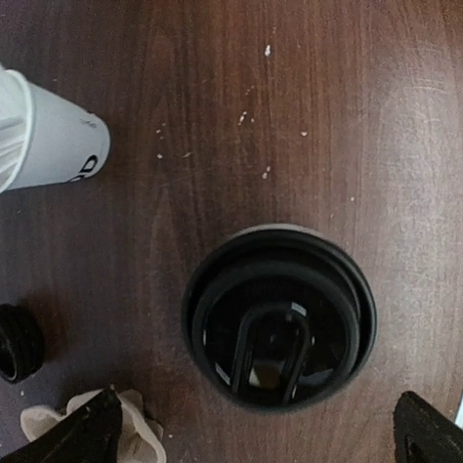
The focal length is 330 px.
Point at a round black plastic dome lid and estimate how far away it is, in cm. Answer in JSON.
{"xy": [279, 313], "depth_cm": 12.8}
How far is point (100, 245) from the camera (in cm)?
28.4
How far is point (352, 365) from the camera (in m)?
0.129
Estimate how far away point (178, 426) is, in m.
0.300
